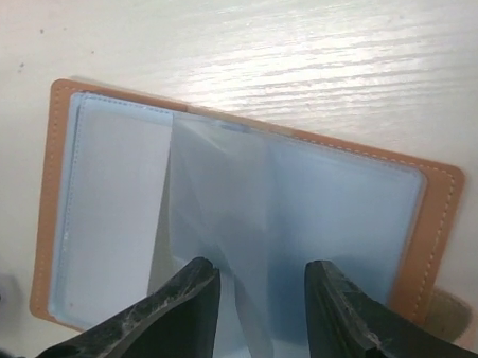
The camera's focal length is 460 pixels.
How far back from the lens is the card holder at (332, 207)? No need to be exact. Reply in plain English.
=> 0.16 m from the camera.
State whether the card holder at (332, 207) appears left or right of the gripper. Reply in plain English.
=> Right, I think.
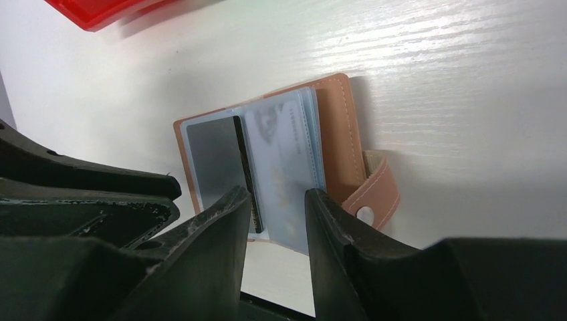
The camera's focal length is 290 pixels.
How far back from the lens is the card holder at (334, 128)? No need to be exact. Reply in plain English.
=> 0.16 m from the camera.
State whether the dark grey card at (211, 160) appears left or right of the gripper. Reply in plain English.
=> Left, I think.
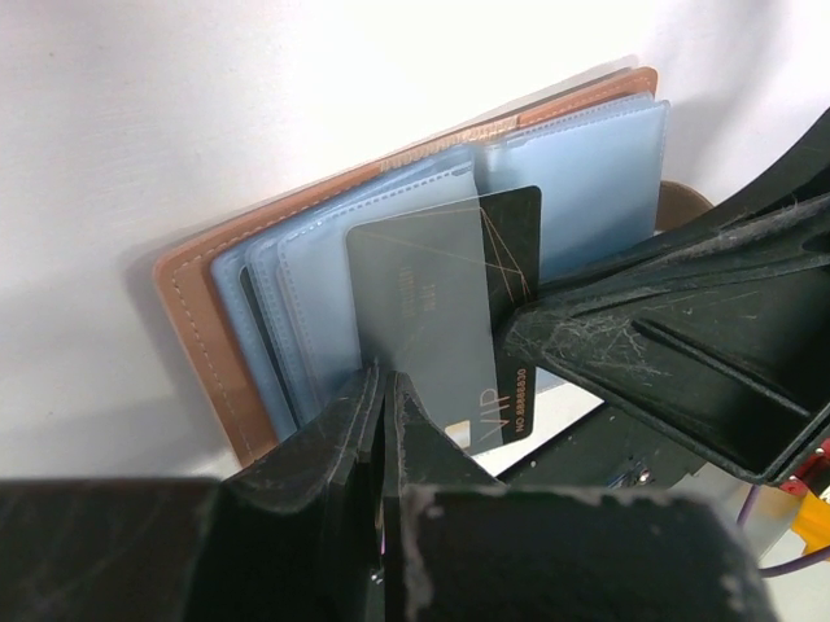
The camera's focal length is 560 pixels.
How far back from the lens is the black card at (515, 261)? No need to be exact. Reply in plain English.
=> 0.15 m from the camera.
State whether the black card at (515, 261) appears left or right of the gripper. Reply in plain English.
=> Right, I think.
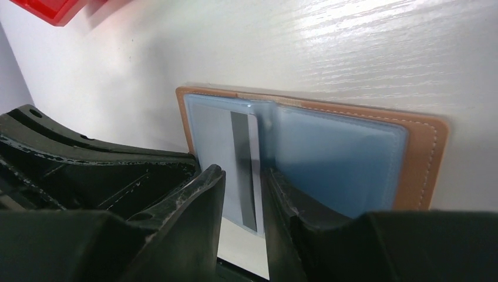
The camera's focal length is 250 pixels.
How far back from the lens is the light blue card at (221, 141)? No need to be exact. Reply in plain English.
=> 0.16 m from the camera.
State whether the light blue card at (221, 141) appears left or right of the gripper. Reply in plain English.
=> Left, I think.
